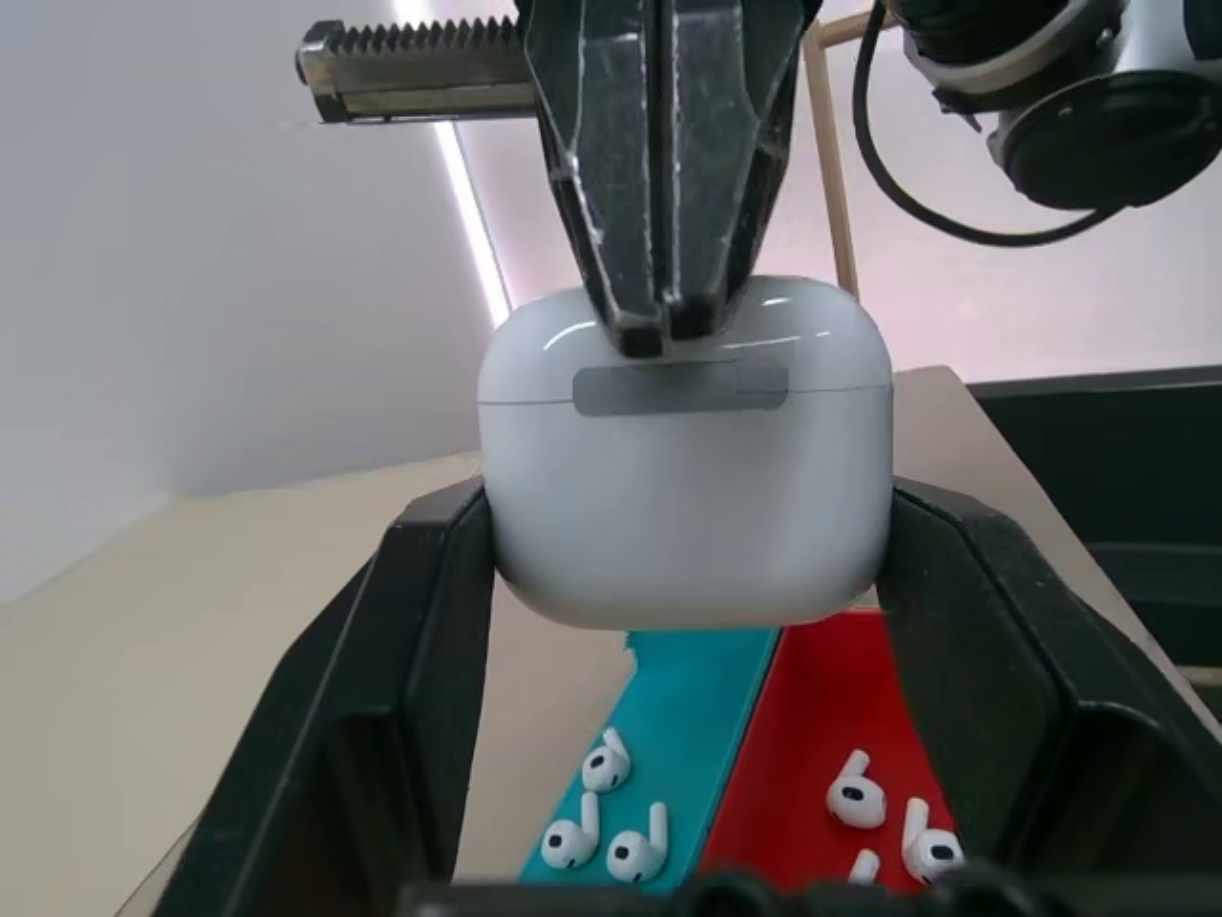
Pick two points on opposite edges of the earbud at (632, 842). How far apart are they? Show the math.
Physical span ≈ 1.8 cm
Endpoints: (611, 842), (667, 842)
Apparent span = 667 - 611 = 56 px
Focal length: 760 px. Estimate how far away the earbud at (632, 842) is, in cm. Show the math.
Depth = focal length · physical span / apparent span = 760 · 1.8 / 56 = 24.4 cm
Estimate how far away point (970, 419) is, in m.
0.495
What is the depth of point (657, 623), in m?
0.095
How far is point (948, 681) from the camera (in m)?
0.076
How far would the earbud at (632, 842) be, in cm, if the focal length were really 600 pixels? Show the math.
Depth = focal length · physical span / apparent span = 600 · 1.8 / 56 = 19.3 cm
